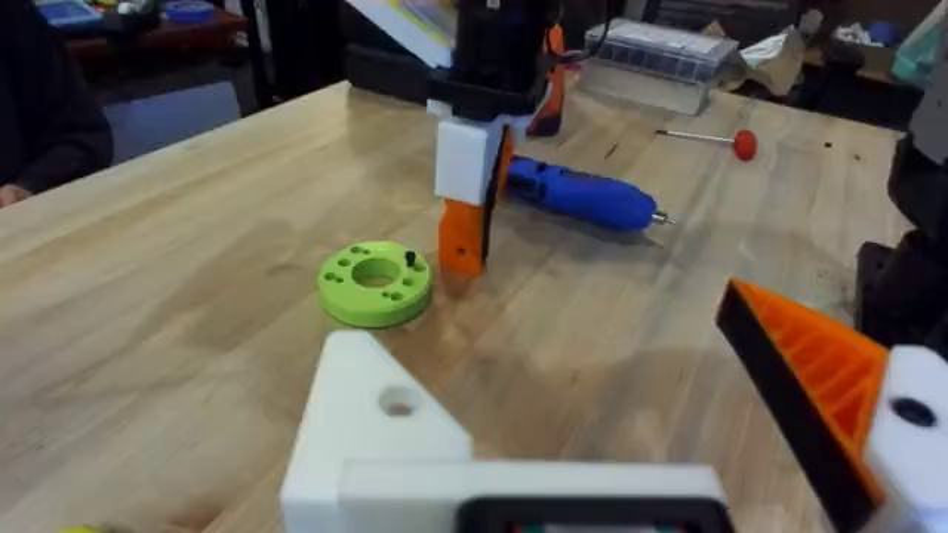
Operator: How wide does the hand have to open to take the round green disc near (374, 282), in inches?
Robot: 3.4in
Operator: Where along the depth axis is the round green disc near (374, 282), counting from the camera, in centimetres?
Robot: 44.2cm
